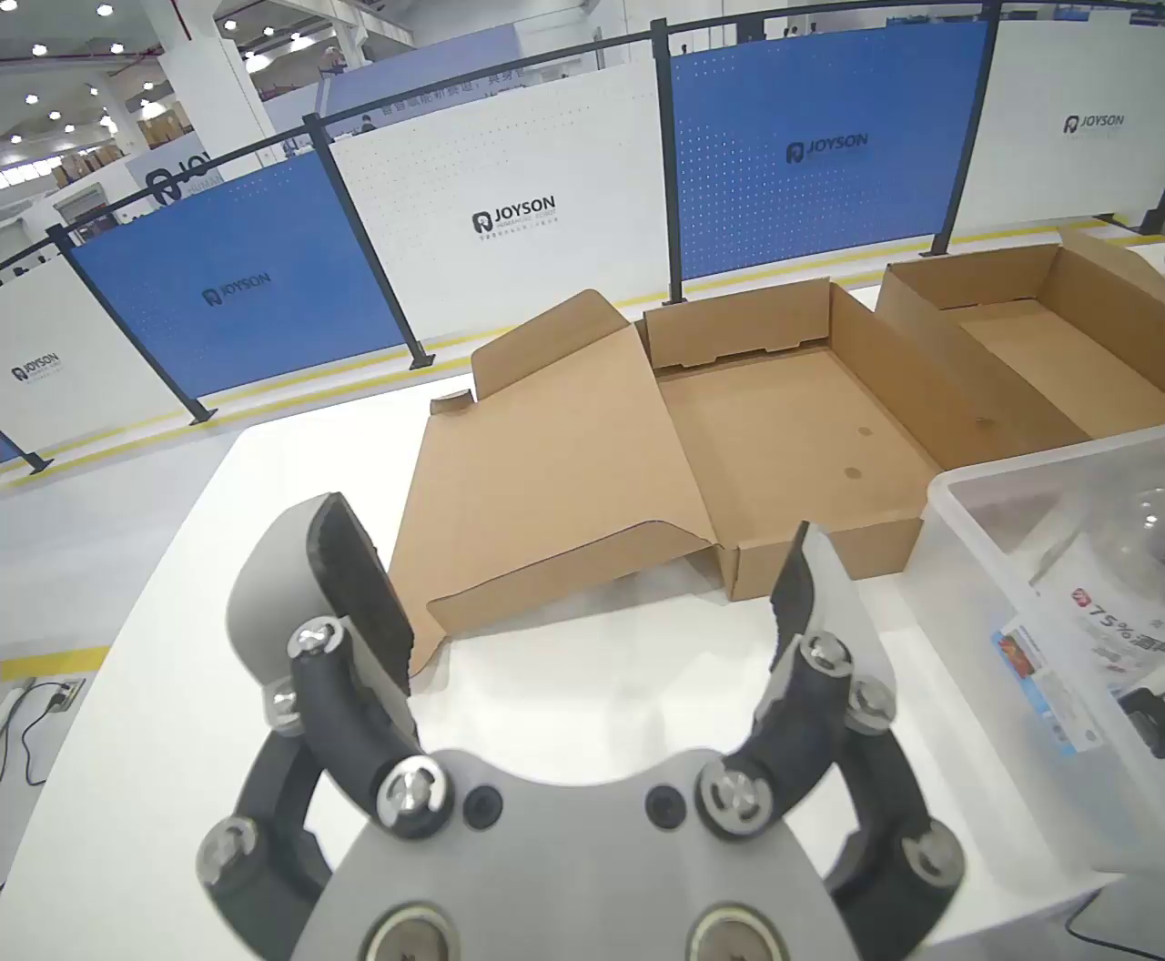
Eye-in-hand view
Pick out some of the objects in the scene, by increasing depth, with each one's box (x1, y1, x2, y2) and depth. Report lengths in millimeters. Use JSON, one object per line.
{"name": "open brown cardboard box", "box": [390, 279, 1084, 671], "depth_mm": 371}
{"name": "blue partition panel", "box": [673, 22, 987, 279], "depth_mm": 1904}
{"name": "white partition panel", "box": [333, 63, 667, 339], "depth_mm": 2040}
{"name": "blue partition panel", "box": [76, 154, 403, 396], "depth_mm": 2153}

